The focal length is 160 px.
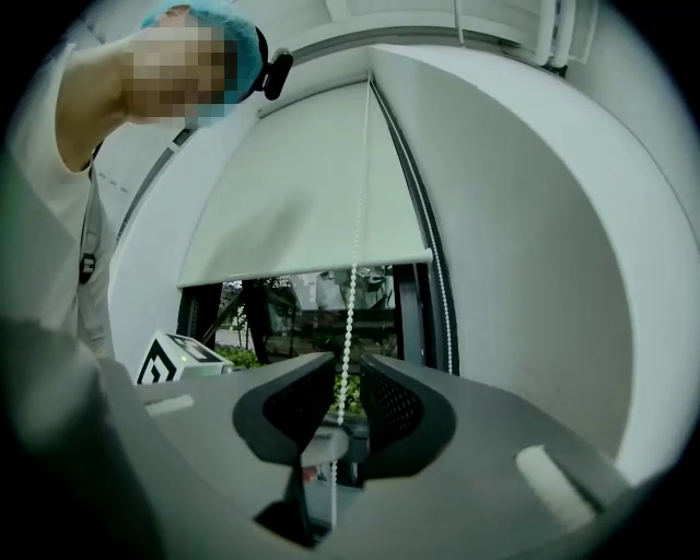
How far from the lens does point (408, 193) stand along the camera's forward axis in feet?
1.010

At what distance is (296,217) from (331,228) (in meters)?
0.098

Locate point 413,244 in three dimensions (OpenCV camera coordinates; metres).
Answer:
(0.108, -0.057, 0.273)

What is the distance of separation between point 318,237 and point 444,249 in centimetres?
23.1

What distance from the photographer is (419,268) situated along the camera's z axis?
303mm

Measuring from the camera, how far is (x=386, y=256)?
0.277m

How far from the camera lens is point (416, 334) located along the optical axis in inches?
10.46

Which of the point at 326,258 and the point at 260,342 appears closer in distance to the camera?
the point at 326,258

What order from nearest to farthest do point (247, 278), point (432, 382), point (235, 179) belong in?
1. point (432, 382)
2. point (247, 278)
3. point (235, 179)

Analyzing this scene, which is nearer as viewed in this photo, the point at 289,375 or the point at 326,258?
the point at 289,375

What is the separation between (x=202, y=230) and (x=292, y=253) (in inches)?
17.72

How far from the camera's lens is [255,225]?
38.2 centimetres

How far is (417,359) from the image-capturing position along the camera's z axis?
25.2 centimetres

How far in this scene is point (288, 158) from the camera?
453mm

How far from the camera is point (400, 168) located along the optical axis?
33.2cm

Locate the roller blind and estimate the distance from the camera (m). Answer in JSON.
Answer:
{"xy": [295, 187], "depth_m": 0.388}

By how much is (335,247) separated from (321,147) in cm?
37.3

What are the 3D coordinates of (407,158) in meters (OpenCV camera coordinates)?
(0.136, -0.288, 0.339)
